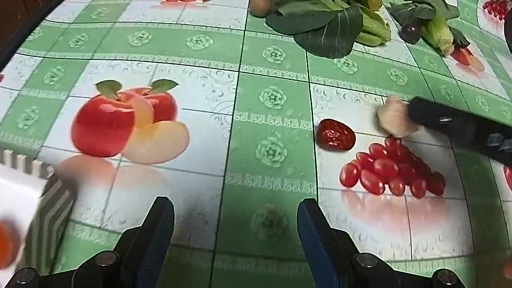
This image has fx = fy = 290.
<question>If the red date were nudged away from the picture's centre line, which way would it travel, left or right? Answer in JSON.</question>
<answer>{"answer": "right"}</answer>
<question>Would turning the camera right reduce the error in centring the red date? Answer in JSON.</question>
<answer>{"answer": "yes"}</answer>
